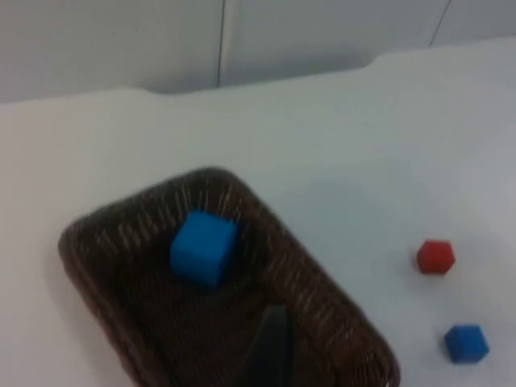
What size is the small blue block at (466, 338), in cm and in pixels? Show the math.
Actual span: about 3.8 cm
Opposite edges: (466, 324), (466, 364)
Span in the image = 364 - 324 = 40 px
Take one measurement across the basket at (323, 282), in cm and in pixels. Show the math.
Actual span: about 19.1 cm
Opposite edges: (126, 370), (312, 258)
Span in the image = sqrt((312 - 126)^2 + (370 - 258)^2) = 217 px
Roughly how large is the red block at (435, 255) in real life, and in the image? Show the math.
Actual span: about 3.8 cm
Opposite edges: (435, 240), (435, 274)
Span in the image = 274 - 240 = 34 px
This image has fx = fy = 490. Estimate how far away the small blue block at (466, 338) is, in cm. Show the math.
Distance = focal length * actual span / span in the image = 490 * 3.8 / 40 = 46.5 cm
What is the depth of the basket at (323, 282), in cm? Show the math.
Distance = focal length * actual span / span in the image = 490 * 19.1 / 217 = 43.1 cm
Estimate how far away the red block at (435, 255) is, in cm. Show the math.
Distance = focal length * actual span / span in the image = 490 * 3.8 / 34 = 54.8 cm
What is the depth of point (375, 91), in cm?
78.3
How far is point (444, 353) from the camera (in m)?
0.501
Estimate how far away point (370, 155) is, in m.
0.684
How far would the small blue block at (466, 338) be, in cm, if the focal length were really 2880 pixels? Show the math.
Distance = focal length * actual span / span in the image = 2880 * 3.8 / 40 = 273.6 cm
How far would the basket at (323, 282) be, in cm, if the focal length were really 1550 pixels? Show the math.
Distance = focal length * actual span / span in the image = 1550 * 19.1 / 217 = 136.4 cm
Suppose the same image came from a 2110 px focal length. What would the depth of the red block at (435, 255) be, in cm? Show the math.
Distance = focal length * actual span / span in the image = 2110 * 3.8 / 34 = 235.8 cm
